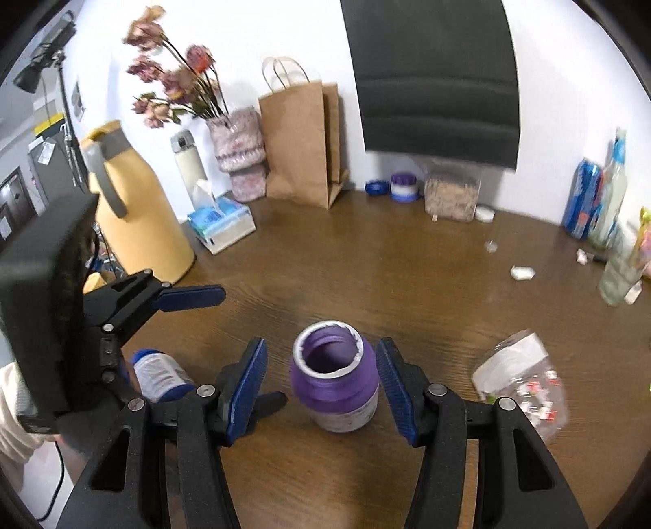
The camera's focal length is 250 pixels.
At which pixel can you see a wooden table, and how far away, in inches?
(407, 260), 14 inches
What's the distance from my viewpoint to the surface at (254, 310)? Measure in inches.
Estimated at 13 inches.
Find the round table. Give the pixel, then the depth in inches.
There isn't a round table in this view.
